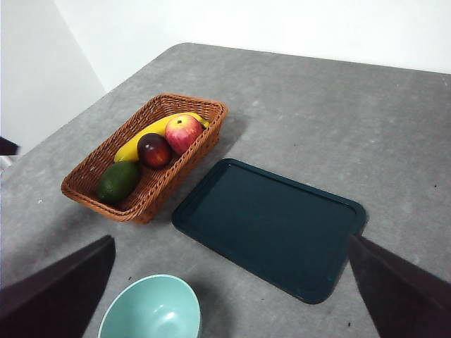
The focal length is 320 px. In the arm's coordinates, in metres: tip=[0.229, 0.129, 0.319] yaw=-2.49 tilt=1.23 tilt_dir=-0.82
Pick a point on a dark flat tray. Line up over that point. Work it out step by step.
Dark flat tray: pixel (268, 224)
Spot straight below the gripper: below the picture
Error right in the picture: about -0.016 m
Error up in the picture: about 0.228 m
Picture right, in the arm's axes = (cos(yaw), sin(yaw)) = (cos(-2.49), sin(-2.49)) = (-0.795, -0.606)
Picture up, in the arm's axes = (-sin(yaw), cos(yaw)) = (0.606, -0.795)
Move = error right * picture right + error up * picture up = -0.016 * (-0.795, -0.606) + 0.228 * (0.606, -0.795) = (0.151, -0.172) m
Target = tip + move = (0.229, 0.129) + (0.151, -0.172) = (0.380, -0.043) m
Length of the move = sqrt(0.151^2 + (-0.172)^2) = 0.229 m
Lined up already (within 0.02 m)? 0.229 >= 0.02, so no
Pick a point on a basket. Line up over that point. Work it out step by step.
Basket: pixel (145, 210)
Spot straight below the gripper: below the picture
Error right in the picture: about -0.197 m
Error up in the picture: about 0.251 m
Picture right, in the arm's axes = (cos(yaw), sin(yaw)) = (cos(-2.49), sin(-2.49)) = (-0.795, -0.606)
Picture up, in the arm's axes = (-sin(yaw), cos(yaw)) = (0.606, -0.795)
Move = error right * picture right + error up * picture up = -0.197 * (-0.795, -0.606) + 0.251 * (0.606, -0.795) = (0.309, -0.080) m
Target = tip + move = (0.229, 0.129) + (0.309, -0.080) = (0.538, 0.049) m
Length of the move = sqrt(0.309^2 + (-0.080)^2) = 0.319 m
Lined up already (within 0.02 m)? 0.319 >= 0.02, so no
